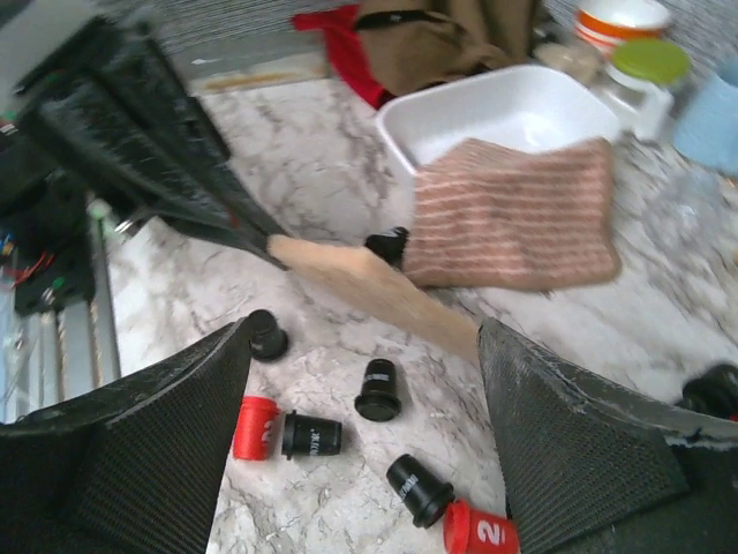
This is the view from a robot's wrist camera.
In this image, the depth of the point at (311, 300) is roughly 431 mm.
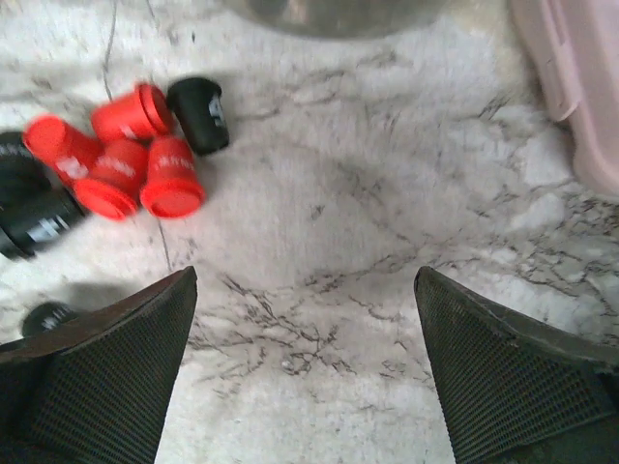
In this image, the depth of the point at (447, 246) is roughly 236 mm.
